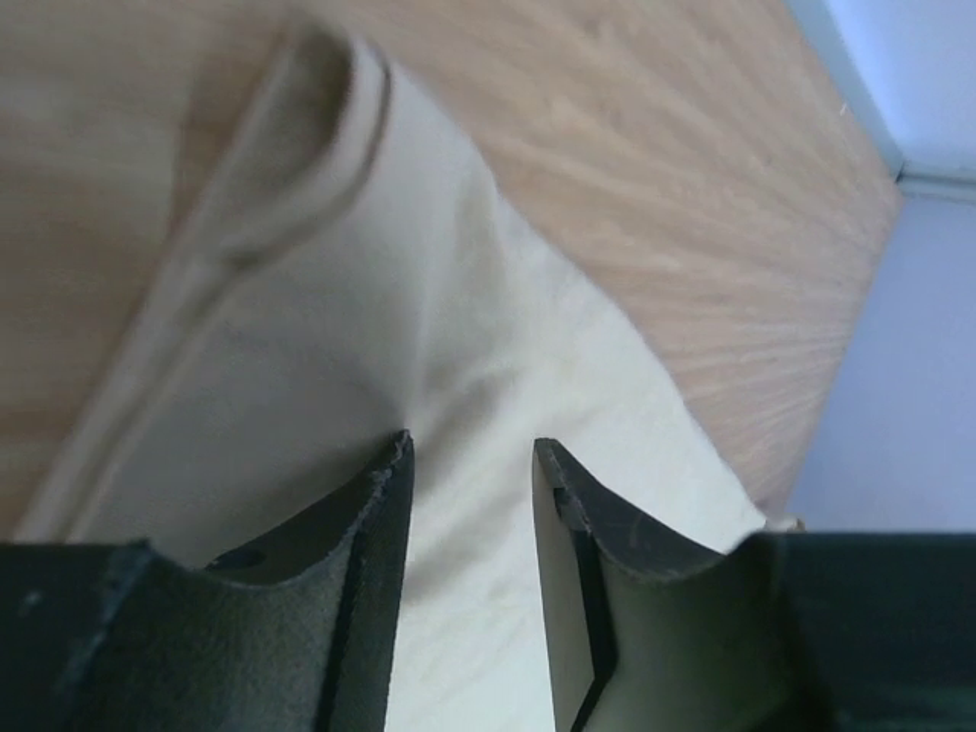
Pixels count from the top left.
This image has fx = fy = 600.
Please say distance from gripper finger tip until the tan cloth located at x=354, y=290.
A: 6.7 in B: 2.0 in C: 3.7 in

B

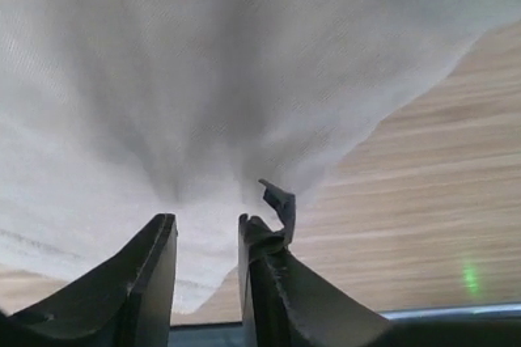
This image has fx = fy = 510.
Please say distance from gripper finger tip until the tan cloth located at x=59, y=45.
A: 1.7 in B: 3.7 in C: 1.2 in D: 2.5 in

D

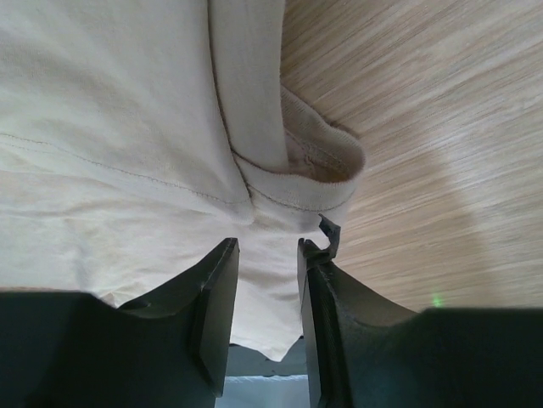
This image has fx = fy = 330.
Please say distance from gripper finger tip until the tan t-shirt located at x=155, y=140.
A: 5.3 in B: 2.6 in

B

